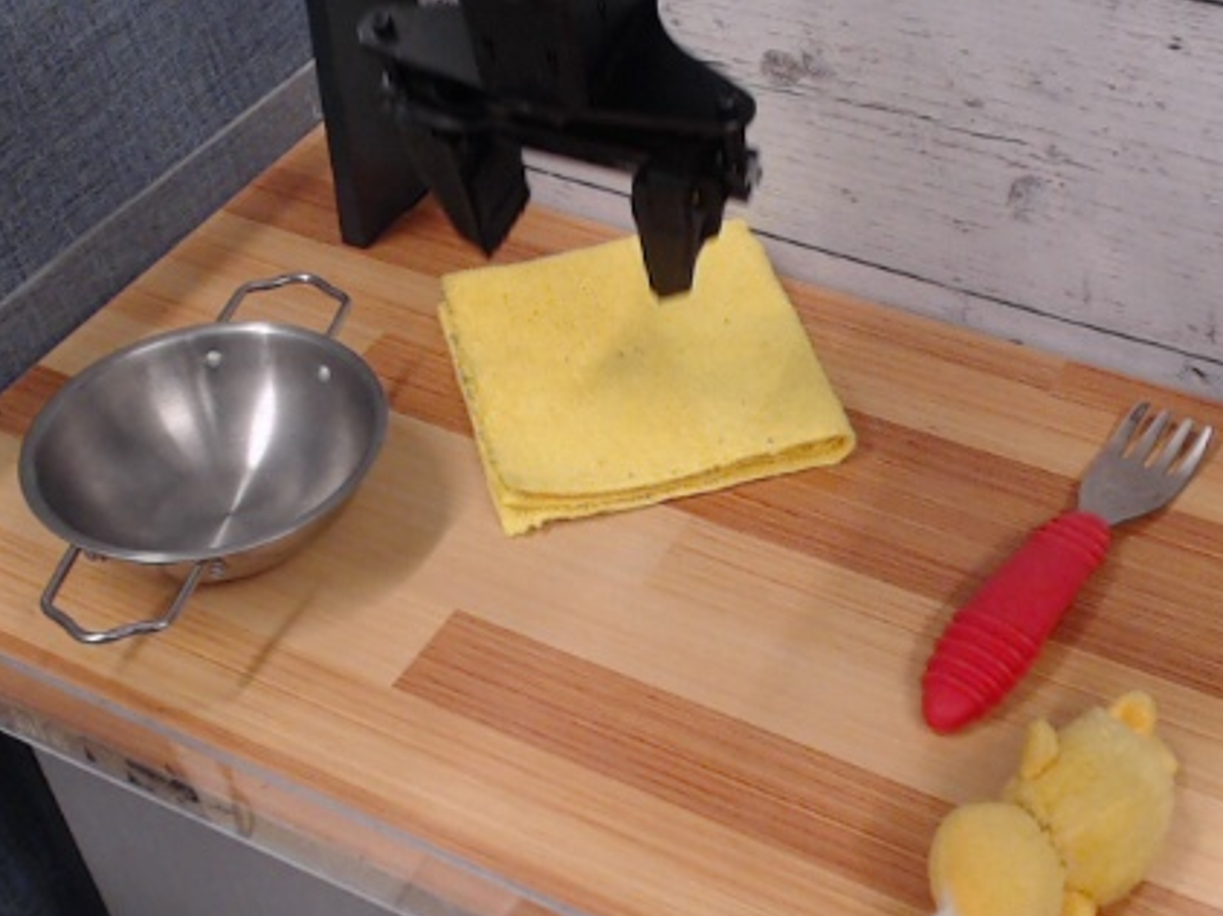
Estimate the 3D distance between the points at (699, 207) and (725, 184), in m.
0.010
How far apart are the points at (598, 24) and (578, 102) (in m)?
0.020
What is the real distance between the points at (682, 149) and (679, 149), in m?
0.001
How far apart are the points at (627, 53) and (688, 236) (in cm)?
4.7
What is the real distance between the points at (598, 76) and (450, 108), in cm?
4.9
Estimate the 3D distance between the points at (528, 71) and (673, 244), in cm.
5.8
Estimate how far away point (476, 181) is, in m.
0.460
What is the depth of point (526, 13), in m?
0.396
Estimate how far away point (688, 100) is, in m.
0.410
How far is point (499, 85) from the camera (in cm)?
42.1
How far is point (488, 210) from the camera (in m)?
0.471
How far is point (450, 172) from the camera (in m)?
0.454
